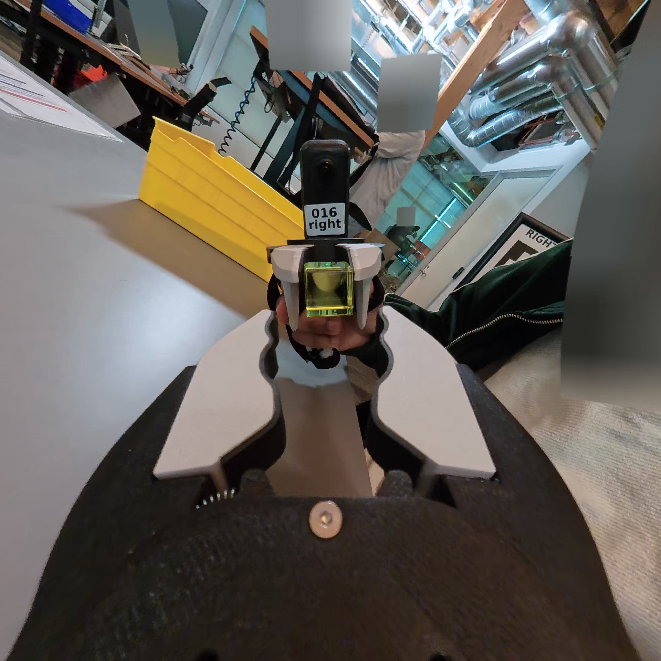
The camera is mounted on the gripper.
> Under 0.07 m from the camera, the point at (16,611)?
no
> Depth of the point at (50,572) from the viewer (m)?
0.047 m
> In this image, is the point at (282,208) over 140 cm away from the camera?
no
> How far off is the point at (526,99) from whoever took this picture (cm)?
249.4 cm
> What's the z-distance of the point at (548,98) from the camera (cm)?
247.0 cm
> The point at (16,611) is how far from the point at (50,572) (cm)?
8.3 cm
